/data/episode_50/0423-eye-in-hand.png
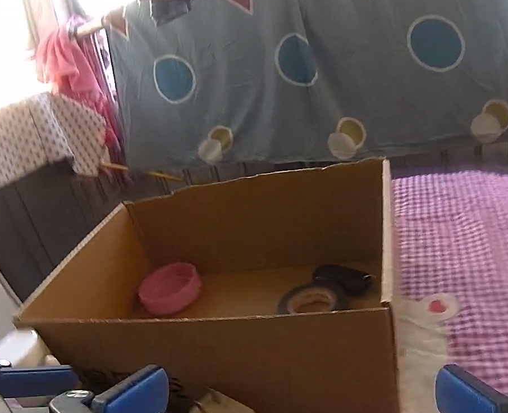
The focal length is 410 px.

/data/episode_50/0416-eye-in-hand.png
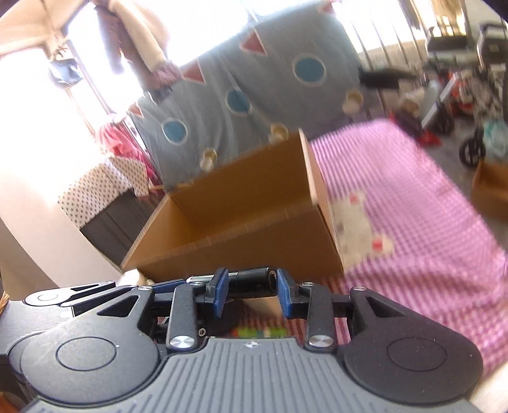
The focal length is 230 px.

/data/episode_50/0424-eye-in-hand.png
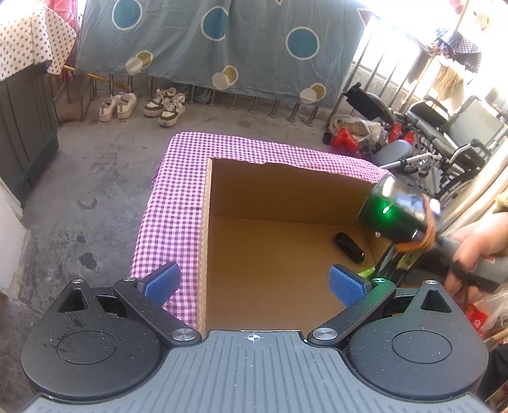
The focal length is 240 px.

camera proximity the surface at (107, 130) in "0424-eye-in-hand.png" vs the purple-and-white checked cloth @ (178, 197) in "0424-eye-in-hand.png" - The purple-and-white checked cloth @ (178, 197) in "0424-eye-in-hand.png".
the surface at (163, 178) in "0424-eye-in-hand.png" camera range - 36.5 cm.
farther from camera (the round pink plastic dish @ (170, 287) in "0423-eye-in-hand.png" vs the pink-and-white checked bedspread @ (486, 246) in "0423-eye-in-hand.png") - The round pink plastic dish.
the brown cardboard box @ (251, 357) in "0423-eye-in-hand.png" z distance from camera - 23.5 cm.
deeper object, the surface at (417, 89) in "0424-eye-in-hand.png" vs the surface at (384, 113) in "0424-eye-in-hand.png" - The surface at (417, 89) in "0424-eye-in-hand.png".
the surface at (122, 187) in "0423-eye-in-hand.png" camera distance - 194.2 cm.
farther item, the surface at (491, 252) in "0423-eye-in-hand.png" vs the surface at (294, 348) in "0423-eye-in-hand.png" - The surface at (491, 252) in "0423-eye-in-hand.png".
